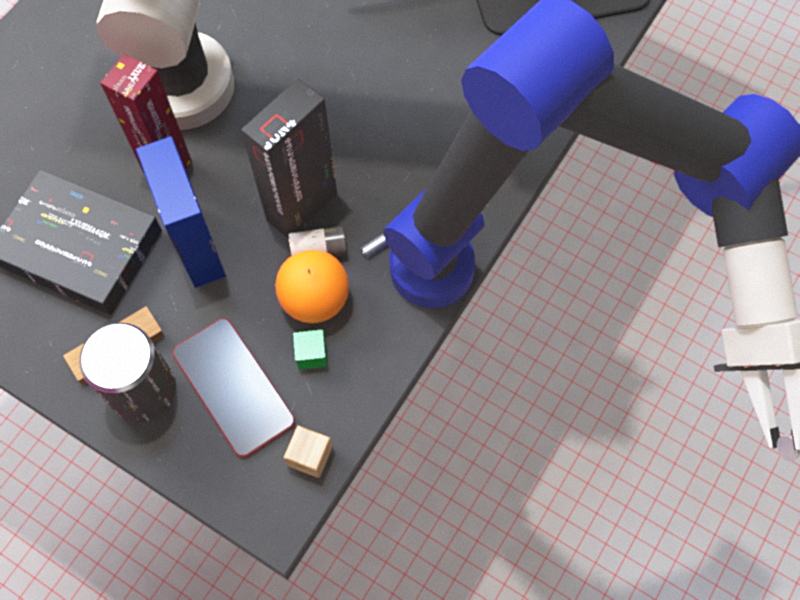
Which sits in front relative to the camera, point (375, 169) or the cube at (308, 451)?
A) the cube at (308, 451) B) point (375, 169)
A
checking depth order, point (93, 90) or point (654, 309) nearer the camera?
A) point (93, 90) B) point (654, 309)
A
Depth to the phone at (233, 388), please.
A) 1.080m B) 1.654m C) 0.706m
A
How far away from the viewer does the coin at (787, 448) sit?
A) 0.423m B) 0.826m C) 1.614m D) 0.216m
B
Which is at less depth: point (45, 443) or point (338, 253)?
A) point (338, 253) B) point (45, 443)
A
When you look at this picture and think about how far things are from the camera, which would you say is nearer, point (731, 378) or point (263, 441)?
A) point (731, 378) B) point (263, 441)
B
